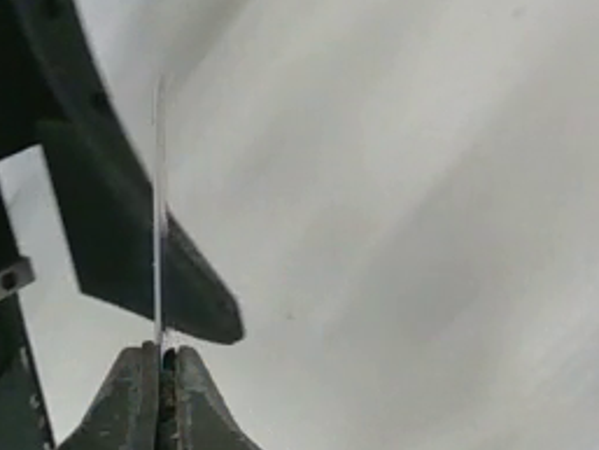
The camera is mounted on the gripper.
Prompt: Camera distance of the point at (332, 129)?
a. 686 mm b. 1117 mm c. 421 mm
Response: c. 421 mm

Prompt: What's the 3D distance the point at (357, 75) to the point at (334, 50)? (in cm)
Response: 2.3 cm.

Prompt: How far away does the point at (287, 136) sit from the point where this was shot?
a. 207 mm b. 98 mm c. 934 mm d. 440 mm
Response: d. 440 mm

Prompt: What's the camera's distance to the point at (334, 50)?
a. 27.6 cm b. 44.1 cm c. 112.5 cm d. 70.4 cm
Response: b. 44.1 cm

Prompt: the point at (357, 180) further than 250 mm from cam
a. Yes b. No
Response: a. Yes

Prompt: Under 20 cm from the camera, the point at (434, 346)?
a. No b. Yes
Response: a. No

